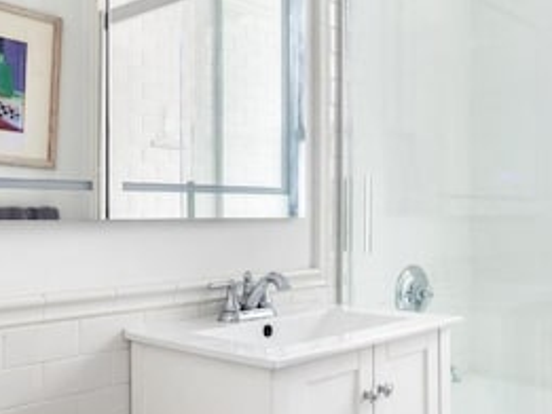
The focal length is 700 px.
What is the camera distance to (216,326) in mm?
1672

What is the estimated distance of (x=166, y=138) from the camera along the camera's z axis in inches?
67.8

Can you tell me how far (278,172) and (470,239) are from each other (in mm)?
628

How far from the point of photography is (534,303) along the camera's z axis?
1.89 metres

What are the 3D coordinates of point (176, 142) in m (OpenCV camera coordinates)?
(-0.24, -0.15, 1.74)

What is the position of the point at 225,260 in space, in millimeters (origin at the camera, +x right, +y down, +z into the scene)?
(-130, 146, 1857)

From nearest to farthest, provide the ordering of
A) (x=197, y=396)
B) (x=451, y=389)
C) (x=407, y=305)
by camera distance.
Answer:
(x=197, y=396), (x=451, y=389), (x=407, y=305)

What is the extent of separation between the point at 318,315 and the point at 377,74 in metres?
0.82

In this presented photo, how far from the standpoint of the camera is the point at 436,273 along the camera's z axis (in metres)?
2.16

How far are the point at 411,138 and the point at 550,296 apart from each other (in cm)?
68

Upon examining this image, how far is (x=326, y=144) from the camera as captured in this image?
7.08 ft

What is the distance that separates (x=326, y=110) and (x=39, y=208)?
979 mm

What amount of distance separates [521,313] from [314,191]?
0.71 m

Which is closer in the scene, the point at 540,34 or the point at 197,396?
the point at 197,396

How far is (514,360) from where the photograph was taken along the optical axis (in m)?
1.92

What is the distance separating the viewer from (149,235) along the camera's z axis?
66.4 inches

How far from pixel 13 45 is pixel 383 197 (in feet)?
3.87

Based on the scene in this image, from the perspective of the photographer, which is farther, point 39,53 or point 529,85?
point 529,85

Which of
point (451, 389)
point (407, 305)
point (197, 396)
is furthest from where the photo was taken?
point (407, 305)

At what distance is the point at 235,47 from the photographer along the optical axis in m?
1.90

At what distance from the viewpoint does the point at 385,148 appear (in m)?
2.23

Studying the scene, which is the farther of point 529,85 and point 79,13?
point 529,85

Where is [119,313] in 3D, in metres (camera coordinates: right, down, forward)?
(-0.35, 0.25, 1.61)
